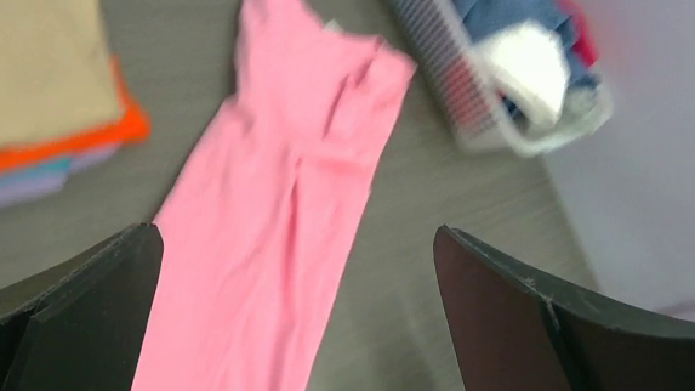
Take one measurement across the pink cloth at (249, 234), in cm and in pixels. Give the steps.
True span ≈ 19.8 cm
Edges: (164, 205), (343, 266)
Span in the image = sqrt((343 - 164)^2 + (266 - 205)^2) = 189 px
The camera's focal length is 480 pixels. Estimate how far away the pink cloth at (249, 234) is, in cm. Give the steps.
Distance from the camera = focal length * true span / span in the image = 480 * 19.8 / 189 = 50.3 cm
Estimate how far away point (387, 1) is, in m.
0.695
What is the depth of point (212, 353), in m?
0.422
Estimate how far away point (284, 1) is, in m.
0.570
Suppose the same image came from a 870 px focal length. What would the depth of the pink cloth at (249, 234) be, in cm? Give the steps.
Distance from the camera = focal length * true span / span in the image = 870 * 19.8 / 189 = 91.1 cm
